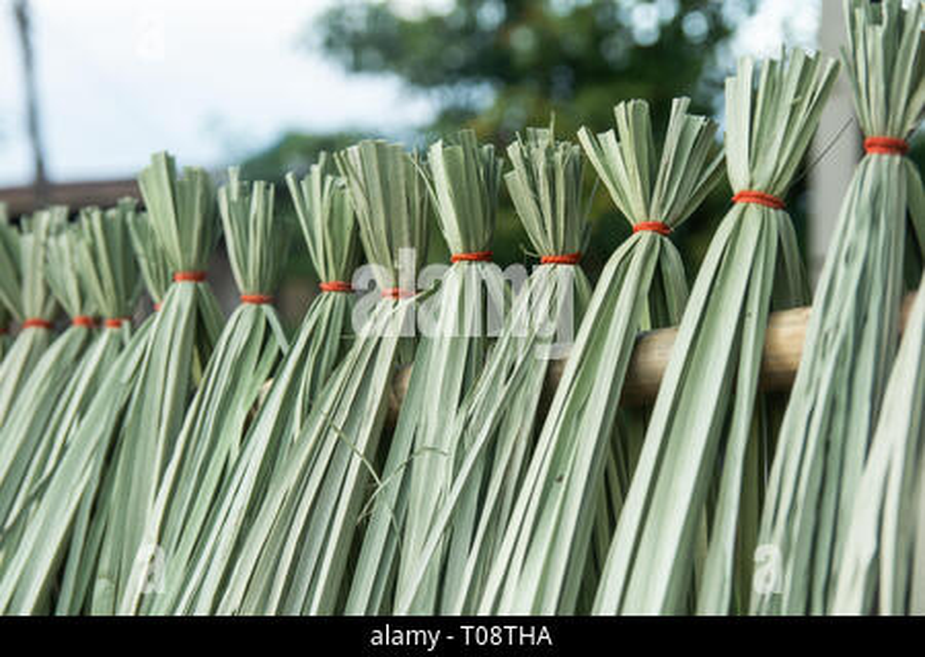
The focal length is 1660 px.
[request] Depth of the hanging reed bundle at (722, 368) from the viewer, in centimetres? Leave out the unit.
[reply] 160.3
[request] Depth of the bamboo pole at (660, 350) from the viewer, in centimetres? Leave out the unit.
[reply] 168.6
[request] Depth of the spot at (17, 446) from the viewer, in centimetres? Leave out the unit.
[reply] 215.5
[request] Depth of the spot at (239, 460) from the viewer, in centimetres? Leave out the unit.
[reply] 190.2
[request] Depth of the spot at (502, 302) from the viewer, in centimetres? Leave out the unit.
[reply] 181.2
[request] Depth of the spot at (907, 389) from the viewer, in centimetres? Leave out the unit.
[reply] 148.9
